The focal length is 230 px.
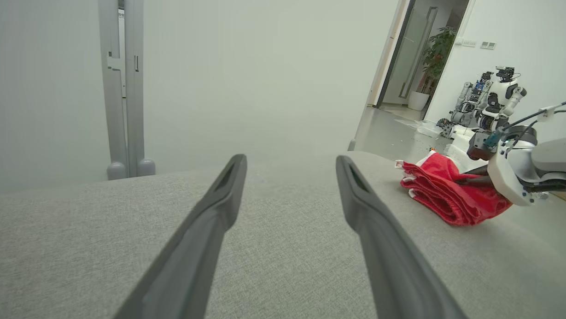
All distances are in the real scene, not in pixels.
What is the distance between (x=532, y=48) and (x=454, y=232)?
13.078ft

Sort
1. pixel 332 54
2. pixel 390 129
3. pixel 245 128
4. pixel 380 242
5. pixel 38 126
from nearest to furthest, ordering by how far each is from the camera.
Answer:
pixel 380 242
pixel 38 126
pixel 245 128
pixel 332 54
pixel 390 129

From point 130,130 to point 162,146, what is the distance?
3.52 inches

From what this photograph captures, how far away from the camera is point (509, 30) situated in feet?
9.09

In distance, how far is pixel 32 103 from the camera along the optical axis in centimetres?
41.7

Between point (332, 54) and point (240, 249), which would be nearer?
point (240, 249)

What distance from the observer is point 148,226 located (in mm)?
227

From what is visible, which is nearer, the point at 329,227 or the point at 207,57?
the point at 329,227

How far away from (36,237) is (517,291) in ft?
1.67

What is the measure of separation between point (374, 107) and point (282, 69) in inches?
156.26

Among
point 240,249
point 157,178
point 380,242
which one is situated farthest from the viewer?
point 157,178

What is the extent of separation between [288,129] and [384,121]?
9.226ft

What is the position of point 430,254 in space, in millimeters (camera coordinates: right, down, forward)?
(181, 117, 275)

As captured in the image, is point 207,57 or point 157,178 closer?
point 157,178

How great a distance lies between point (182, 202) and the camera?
274mm

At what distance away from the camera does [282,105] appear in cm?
79.7

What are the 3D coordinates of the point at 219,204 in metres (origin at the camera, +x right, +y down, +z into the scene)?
(-0.021, 0.015, 0.077)

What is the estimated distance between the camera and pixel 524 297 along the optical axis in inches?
9.78

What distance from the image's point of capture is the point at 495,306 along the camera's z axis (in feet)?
0.74

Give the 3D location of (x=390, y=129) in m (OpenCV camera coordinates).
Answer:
(1.361, -0.377, 2.814)

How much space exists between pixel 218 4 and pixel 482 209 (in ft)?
2.30

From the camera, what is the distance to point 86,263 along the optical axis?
0.18 m

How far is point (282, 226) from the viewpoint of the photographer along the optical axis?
0.26 m
